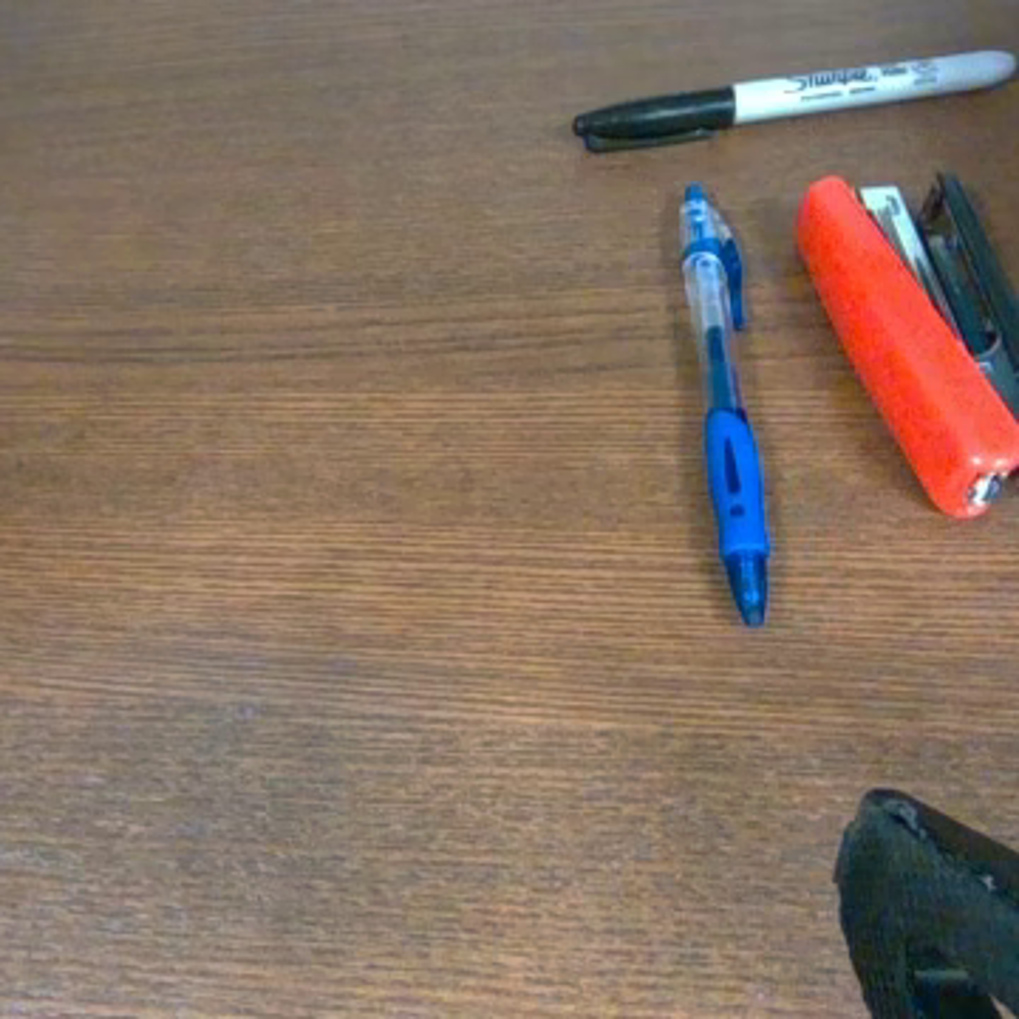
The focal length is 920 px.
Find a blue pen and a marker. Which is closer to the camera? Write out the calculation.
Blue pen: at (714, 256), depth ≈ 25.9 cm
Marker: at (675, 117), depth ≈ 29.5 cm
Compare the depths: 25.9 < 29.5
Answer: blue pen
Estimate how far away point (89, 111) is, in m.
0.36
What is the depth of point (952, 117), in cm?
28.8
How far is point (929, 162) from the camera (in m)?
0.28
